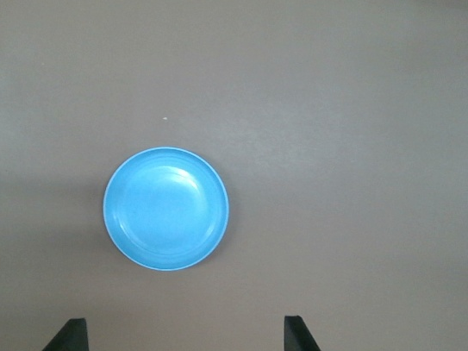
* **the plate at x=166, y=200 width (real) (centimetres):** 19.7
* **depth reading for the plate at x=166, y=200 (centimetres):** 54.0
